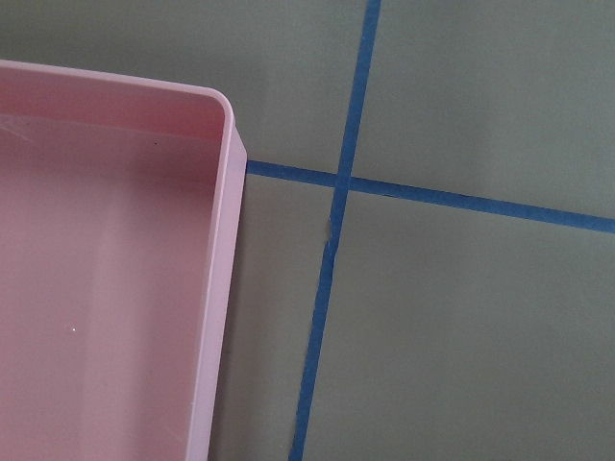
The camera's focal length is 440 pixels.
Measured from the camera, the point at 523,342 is 33 centimetres away.
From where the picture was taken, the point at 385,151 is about 33 centimetres away.
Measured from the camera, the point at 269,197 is 33 centimetres away.
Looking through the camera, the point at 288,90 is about 33 centimetres away.
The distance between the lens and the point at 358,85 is 33 centimetres.
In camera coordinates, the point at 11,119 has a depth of 33 centimetres.
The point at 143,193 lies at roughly 33 centimetres from the camera.
